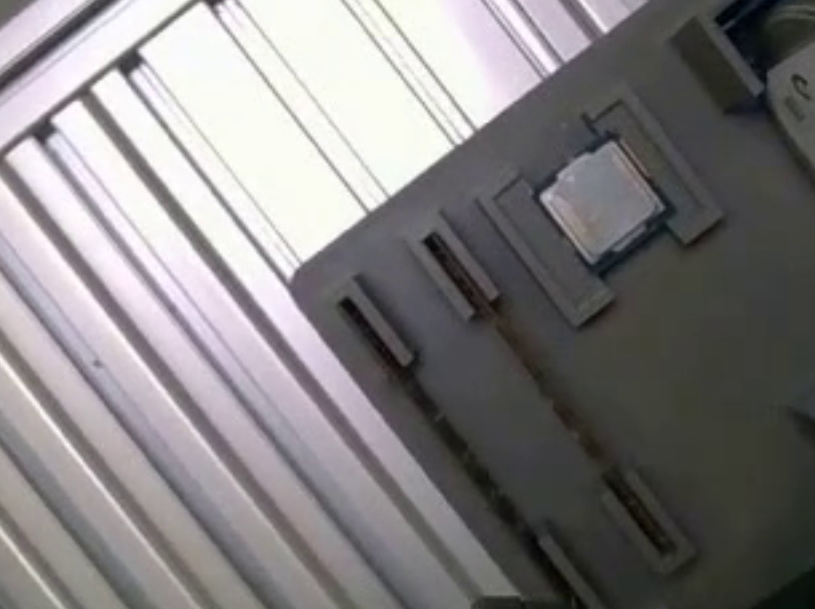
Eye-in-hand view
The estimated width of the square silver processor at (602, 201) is 3 cm.
